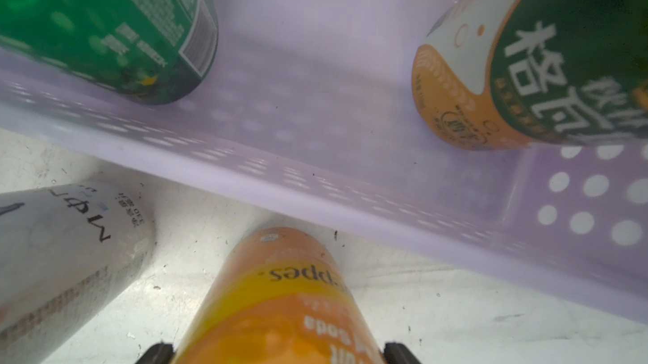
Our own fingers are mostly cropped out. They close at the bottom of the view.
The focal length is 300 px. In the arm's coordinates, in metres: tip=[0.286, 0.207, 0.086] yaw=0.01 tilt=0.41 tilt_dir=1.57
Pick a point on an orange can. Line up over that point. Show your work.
Orange can: at (278, 338)
Spot straight below the gripper: (280, 279)
Gap right in the image ≈ -0.001 m
Gap up in the image ≈ 0.022 m, after correcting for the viewing angle (in raw pixels, the point is below the landing spot)
Image right, in the arm's axes = (cos(yaw), sin(yaw)) = (cos(0.01), sin(0.01)) = (1.000, 0.010)
Image up, in the arm's axes = (-sin(yaw), cos(yaw)) = (-0.010, 1.000)
Move = gap right * image right + gap up * image up = -0.001 * (1.000, 0.010) + 0.022 * (-0.010, 1.000) = (-0.001, 0.022) m
Target = tip + move = (0.286, 0.207) + (-0.001, 0.022) = (0.285, 0.229) m
Distance to move = sqrt((-0.001)^2 + 0.022^2) = 0.022 m
Lined up before the move (within 0.02 m)? 0.022 >= 0.02, so no
